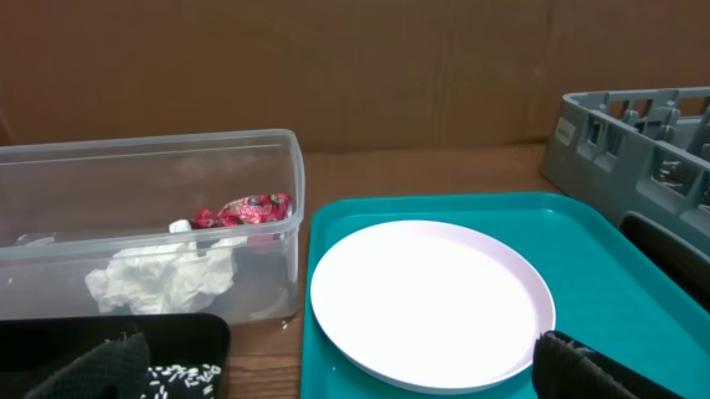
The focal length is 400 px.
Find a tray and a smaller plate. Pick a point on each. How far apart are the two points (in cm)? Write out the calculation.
Tray: at (627, 312), depth ≈ 32.2 cm
Smaller plate: at (433, 302), depth ≈ 33.1 cm
Difference across the image ≈ 15.5 cm
Depth difference = 33.1 − 32.2 = 0.9 cm
Distance = √(difference across the image² + depth difference²) = √(15.5² + 0.9²) = 15.5 cm
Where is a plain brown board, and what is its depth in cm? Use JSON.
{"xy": [372, 65], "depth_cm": 55.8}
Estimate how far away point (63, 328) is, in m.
0.270
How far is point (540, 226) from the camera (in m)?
0.431
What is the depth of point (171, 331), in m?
0.275
